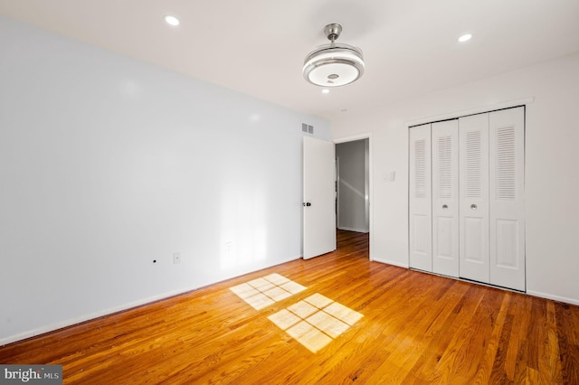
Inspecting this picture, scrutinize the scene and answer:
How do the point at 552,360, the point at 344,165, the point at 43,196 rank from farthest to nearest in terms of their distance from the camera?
1. the point at 344,165
2. the point at 43,196
3. the point at 552,360

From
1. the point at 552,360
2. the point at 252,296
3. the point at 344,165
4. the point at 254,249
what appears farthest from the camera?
the point at 344,165

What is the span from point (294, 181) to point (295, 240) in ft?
3.43

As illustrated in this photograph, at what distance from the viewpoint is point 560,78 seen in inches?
97.9

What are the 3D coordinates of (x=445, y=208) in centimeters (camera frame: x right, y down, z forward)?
(216, 22, 326)

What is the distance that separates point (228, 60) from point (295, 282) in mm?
2764

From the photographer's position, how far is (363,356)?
5.69 ft

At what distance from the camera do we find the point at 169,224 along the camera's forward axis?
270 centimetres

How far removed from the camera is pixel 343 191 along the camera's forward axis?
7020mm

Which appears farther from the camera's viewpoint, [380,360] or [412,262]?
[412,262]

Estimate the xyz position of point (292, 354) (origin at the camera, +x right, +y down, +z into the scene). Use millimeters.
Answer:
(24, 1213, 1756)

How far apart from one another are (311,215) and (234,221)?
4.82 ft

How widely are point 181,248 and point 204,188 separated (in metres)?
0.78

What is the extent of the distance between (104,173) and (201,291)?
1.67 metres

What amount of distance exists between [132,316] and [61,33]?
2.68 metres

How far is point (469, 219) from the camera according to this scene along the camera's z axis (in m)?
3.07

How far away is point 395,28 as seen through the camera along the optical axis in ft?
6.58

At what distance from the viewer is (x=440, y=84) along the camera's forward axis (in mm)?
3098

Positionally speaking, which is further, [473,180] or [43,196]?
[473,180]

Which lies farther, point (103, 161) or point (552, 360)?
point (103, 161)

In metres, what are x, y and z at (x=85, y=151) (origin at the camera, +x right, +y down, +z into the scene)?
(-1.91, -0.39, 2.20)

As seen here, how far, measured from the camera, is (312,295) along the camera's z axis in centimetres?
271

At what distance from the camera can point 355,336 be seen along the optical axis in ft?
6.45
